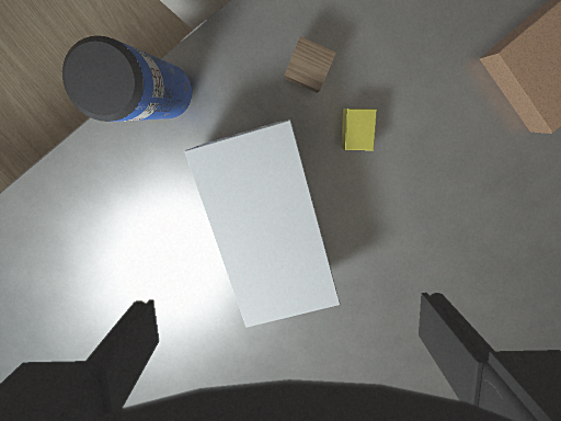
From where the picture was taken, the block at 358,128 is about 340 mm away.
Pixel 67,291 appears at a camera distance of 421 mm.
In terms of distance to the camera, between the can at 123,82 and the box at 264,223 the larger belongs to the box.
The distance from the camera to pixel 488,215 comes out to 389 mm.
